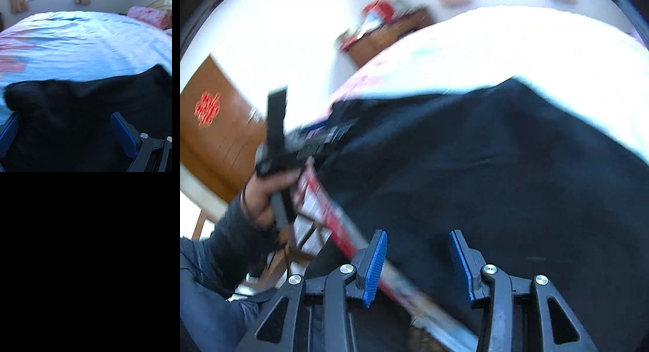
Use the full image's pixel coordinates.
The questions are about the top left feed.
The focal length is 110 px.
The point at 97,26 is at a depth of 51.6 centimetres.
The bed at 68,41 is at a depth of 34.3 centimetres.
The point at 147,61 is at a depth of 29.1 centimetres.
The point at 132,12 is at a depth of 111.9 centimetres.
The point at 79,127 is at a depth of 13.0 centimetres.
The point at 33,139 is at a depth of 10.6 centimetres.
